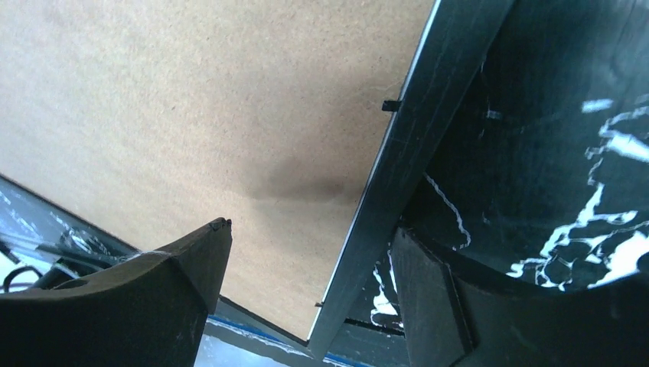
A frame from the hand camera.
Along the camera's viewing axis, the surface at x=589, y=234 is 11 centimetres out.
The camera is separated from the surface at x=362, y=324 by 23 centimetres.
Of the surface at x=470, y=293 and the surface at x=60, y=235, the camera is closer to the surface at x=470, y=293.
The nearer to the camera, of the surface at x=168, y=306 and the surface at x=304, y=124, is the surface at x=168, y=306.
